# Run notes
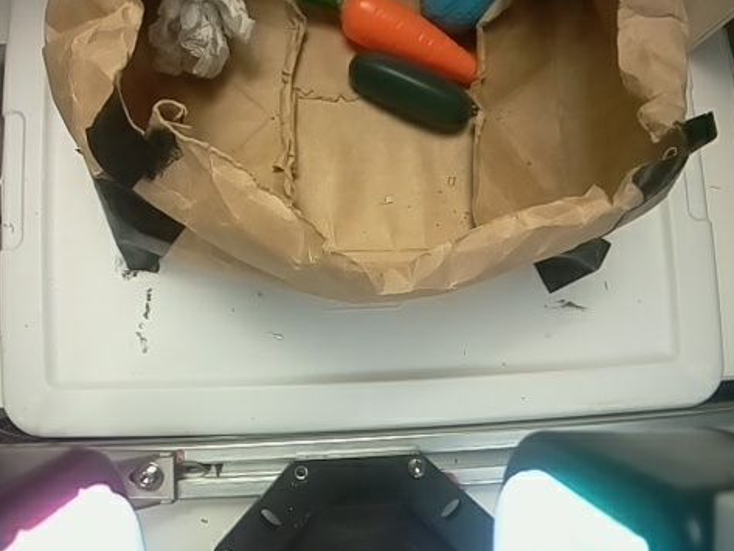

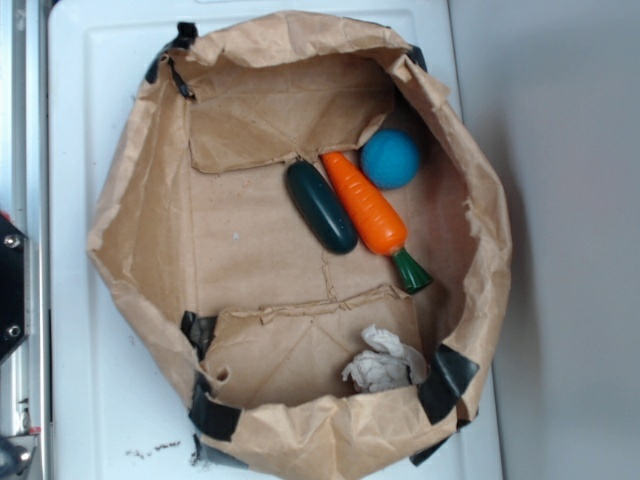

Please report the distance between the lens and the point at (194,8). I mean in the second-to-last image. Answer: 243mm
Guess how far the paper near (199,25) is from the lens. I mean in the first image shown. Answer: 247mm
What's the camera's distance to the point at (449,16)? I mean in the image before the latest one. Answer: 284mm
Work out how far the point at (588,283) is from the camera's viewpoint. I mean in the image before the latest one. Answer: 307mm
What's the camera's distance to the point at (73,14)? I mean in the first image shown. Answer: 183mm
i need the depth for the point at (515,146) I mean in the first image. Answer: 305mm
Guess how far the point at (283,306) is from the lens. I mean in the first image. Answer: 284mm
